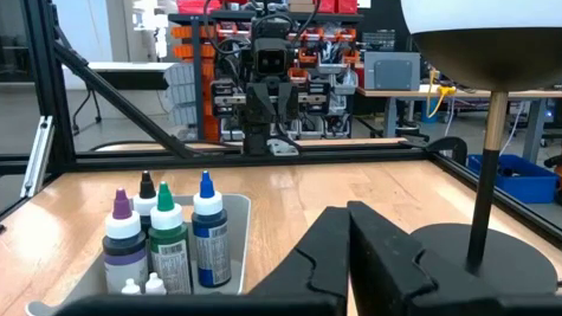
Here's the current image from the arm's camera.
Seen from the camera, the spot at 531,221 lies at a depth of 501 mm.
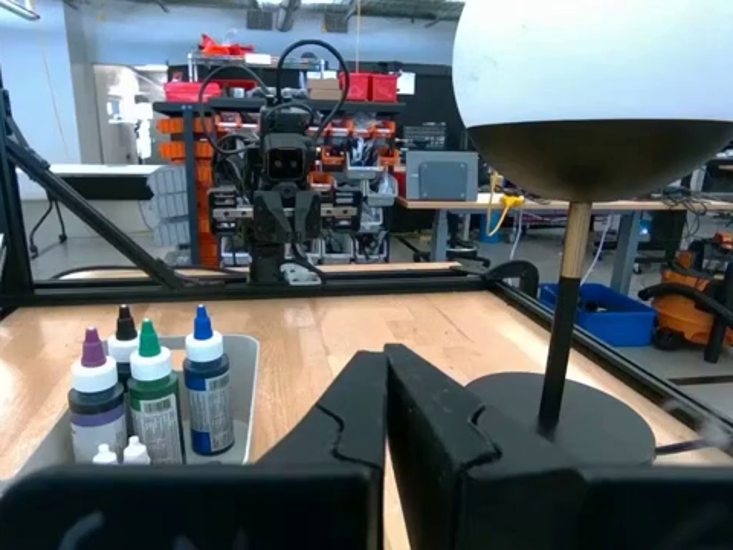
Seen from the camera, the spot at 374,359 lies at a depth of 97 mm.
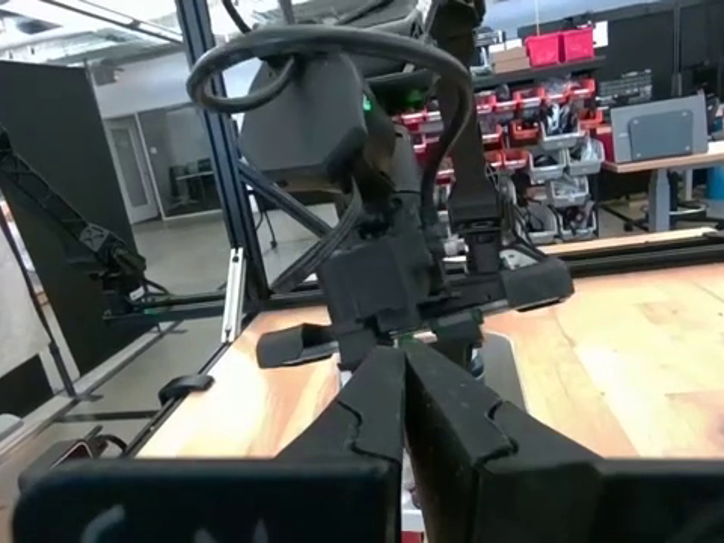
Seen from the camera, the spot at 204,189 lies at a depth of 4641 mm.
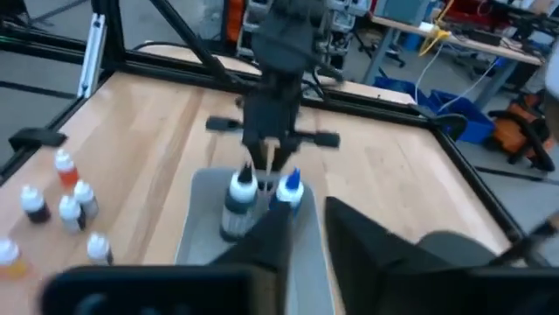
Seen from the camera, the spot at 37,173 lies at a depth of 354 mm.
